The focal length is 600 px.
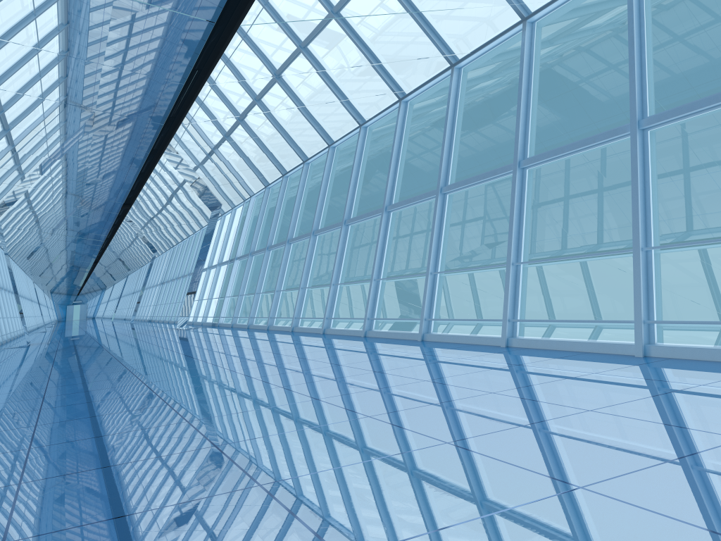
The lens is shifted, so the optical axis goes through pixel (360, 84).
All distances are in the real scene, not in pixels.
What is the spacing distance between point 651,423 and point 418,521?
1.69 meters

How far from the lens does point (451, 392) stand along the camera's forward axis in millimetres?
4530

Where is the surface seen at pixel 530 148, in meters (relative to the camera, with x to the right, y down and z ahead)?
(13.80, 5.22, 48.39)

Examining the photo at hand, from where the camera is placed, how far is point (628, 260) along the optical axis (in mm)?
48353

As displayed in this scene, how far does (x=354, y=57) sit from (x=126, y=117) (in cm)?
383

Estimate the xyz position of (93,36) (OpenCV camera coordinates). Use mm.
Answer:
(-3054, -553, 6814)

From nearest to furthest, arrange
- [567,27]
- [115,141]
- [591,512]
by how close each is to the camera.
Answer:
[591,512]
[115,141]
[567,27]

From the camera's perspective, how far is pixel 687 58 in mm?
55684

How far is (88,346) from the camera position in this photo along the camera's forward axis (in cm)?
1522

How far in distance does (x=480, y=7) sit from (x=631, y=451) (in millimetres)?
5898

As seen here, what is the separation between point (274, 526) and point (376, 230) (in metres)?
33.7

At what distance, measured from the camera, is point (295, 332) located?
13348 mm

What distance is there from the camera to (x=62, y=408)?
550 centimetres

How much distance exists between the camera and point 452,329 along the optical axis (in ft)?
122

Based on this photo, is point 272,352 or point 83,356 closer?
point 272,352

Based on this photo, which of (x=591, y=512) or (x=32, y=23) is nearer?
(x=591, y=512)

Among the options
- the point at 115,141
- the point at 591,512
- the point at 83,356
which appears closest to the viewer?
the point at 591,512

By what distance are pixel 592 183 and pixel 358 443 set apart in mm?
50709

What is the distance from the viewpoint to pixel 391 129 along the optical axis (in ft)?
137

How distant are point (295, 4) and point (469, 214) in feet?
124

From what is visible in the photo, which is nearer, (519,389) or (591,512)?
(591,512)

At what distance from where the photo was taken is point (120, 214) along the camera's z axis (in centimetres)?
1894

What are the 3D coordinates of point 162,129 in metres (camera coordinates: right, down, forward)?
(-3.44, 0.79, 10.34)
